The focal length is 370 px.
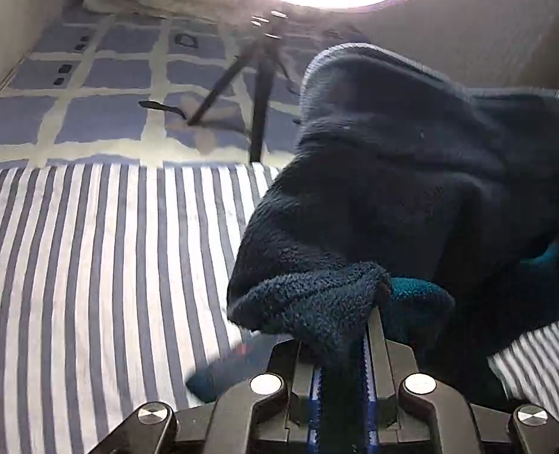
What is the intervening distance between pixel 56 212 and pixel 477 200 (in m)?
0.349

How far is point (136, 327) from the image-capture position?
0.264m

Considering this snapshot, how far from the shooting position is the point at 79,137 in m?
0.393

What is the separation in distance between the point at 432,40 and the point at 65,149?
5.275 ft

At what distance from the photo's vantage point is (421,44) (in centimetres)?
142.3

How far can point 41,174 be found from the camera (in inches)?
13.16

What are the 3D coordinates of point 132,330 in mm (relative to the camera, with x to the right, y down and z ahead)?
(-118, 80, 261)

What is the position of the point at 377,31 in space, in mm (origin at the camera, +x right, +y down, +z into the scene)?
(390, -837, 1345)

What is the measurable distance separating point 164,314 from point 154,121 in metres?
0.280

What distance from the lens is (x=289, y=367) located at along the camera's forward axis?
9.0 centimetres

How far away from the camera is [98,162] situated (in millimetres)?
372

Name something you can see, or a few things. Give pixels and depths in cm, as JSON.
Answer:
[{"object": "striped blanket", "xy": [41, 297], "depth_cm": 25.0}, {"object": "checked sheet", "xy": [101, 106], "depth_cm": 44.4}]

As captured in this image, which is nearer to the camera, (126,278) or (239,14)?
(126,278)

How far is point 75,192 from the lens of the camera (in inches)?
13.06

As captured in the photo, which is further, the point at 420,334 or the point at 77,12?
the point at 77,12

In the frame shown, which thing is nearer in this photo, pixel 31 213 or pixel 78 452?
pixel 78 452

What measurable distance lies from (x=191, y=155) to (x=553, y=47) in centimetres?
219.3

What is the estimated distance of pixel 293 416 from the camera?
0.240 feet
